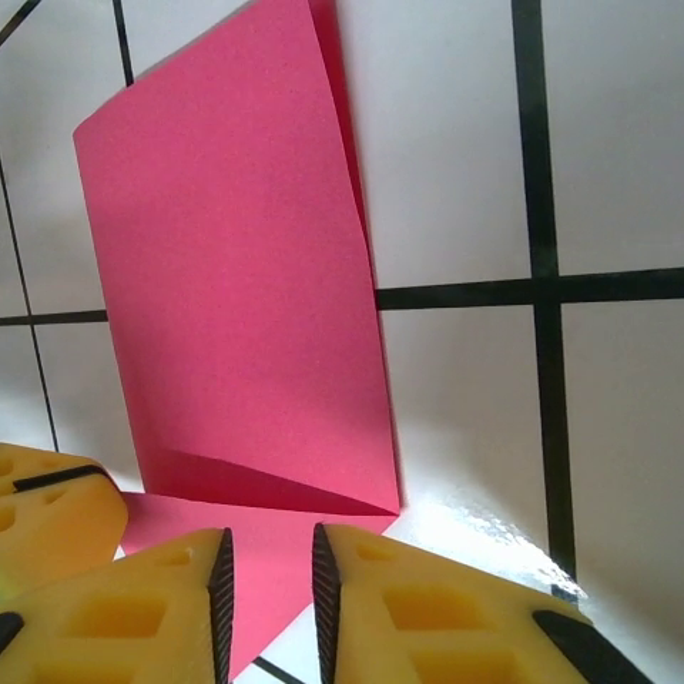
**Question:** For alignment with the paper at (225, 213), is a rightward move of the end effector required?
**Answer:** no

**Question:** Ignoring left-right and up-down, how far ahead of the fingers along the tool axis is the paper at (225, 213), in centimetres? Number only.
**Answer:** 6.1

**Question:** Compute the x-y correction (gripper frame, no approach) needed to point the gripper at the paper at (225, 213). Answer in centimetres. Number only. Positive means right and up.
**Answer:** -1.0, 4.3

